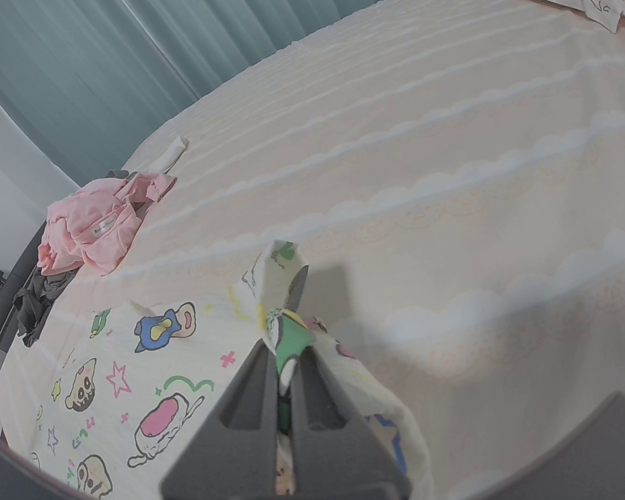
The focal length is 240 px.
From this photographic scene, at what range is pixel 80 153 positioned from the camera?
134.7cm

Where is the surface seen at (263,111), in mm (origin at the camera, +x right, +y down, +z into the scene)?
(-81, -239, 367)

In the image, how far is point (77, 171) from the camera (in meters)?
1.476

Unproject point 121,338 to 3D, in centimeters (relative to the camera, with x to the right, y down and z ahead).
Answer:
(-13.0, 6.8, 13.6)

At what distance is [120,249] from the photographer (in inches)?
11.45

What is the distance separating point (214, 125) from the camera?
0.480m

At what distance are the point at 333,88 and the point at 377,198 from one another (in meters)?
0.232

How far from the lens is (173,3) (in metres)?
0.716

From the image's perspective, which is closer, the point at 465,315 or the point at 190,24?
the point at 465,315

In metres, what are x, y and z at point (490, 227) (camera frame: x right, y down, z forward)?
(0.094, -0.008, 0.114)

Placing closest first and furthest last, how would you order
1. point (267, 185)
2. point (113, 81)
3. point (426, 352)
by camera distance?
point (426, 352) < point (267, 185) < point (113, 81)

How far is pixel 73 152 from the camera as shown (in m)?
1.324

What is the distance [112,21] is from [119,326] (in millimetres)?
1729

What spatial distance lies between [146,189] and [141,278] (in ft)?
0.680

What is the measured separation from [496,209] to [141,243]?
0.380 meters

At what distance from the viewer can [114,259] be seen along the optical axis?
0.289 m

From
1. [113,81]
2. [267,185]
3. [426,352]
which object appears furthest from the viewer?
[113,81]

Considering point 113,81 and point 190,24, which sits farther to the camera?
point 113,81

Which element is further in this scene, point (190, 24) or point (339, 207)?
point (190, 24)

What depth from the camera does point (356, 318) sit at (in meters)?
0.123

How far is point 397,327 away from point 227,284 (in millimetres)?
120

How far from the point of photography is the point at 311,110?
0.279 m

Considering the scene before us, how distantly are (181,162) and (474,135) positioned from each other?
48.8 cm
